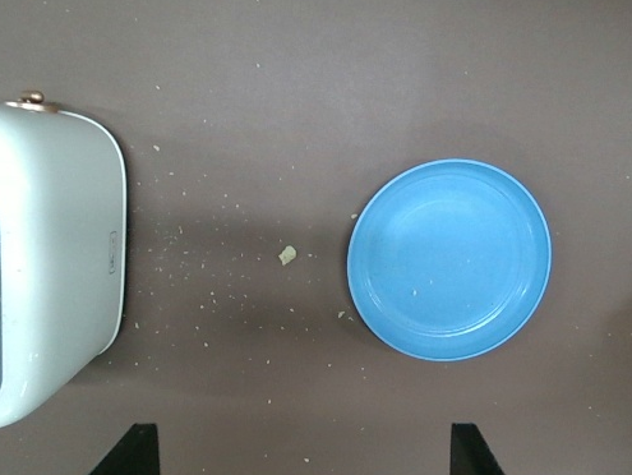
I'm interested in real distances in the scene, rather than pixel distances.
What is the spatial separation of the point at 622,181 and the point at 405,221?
225 mm

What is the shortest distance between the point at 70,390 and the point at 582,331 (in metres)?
0.535

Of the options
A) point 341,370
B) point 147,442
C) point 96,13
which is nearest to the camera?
point 147,442

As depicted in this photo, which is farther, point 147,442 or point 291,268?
point 291,268

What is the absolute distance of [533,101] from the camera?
46.6 cm

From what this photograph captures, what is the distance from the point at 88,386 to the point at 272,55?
1.228ft

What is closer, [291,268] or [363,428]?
[291,268]

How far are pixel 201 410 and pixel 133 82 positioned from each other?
0.329 metres

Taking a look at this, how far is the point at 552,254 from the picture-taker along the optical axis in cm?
49.3

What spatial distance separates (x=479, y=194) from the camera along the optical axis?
18.50 inches

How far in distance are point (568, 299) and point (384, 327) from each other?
0.647 feet

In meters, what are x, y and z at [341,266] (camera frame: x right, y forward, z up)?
(0.026, 0.491, -0.029)

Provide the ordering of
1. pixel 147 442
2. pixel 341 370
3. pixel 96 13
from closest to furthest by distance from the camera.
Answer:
pixel 147 442 < pixel 96 13 < pixel 341 370

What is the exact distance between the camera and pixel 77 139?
1.269ft

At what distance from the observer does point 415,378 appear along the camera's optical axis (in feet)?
1.686

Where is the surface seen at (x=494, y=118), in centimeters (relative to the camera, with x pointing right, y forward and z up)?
(17.2, 46.9, 11.4)

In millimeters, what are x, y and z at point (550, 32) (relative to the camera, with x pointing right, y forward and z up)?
(221, 456, 192)

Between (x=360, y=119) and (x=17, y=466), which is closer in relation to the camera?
(x=360, y=119)

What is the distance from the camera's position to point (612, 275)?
1.634ft

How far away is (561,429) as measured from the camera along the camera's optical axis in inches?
20.78

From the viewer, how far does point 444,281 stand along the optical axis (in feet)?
1.601

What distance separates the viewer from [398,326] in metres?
0.491

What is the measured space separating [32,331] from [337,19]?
35.3 centimetres
